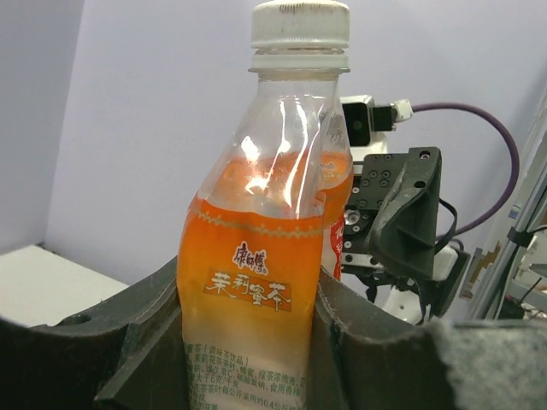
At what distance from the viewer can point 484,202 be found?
78.8 cm

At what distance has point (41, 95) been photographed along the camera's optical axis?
801 mm

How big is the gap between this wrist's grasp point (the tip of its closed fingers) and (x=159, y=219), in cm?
77.8

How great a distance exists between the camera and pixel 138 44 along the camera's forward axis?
0.823m

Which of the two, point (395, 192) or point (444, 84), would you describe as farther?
point (444, 84)

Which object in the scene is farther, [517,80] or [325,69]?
[517,80]

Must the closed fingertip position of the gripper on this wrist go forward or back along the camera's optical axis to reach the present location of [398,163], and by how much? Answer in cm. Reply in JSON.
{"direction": "forward", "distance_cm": 15.3}

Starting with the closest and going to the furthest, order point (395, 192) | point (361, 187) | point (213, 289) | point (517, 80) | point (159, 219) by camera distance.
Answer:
point (213, 289)
point (395, 192)
point (361, 187)
point (517, 80)
point (159, 219)

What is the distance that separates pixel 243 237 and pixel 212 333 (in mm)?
29

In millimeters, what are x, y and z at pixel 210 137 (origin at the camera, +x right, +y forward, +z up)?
(-141, 823, 151)

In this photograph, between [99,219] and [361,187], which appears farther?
[99,219]

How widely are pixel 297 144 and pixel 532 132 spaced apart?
2.740ft

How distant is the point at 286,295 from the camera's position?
0.095m

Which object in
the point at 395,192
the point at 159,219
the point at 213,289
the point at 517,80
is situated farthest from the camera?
the point at 159,219

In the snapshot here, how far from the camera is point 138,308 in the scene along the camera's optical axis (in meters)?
0.080

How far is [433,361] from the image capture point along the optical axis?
0.034m

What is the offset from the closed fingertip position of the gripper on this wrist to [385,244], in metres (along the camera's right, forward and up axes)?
(0.076, 0.072, -0.005)

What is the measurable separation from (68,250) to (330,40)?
1.024 m

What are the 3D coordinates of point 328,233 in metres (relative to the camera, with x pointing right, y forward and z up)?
(0.017, 0.113, -0.009)

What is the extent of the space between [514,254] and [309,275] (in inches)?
29.41

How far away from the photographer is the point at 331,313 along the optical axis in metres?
0.081

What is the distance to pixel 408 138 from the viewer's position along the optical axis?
796 mm

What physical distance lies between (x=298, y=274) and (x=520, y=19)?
2.848 ft

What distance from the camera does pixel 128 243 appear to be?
0.908 metres

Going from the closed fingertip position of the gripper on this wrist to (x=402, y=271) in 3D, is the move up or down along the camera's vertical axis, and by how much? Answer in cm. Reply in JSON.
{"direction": "down", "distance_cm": 2.4}

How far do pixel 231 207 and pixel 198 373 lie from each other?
0.049 m

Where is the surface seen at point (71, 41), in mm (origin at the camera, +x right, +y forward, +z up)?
(-465, 833, 376)
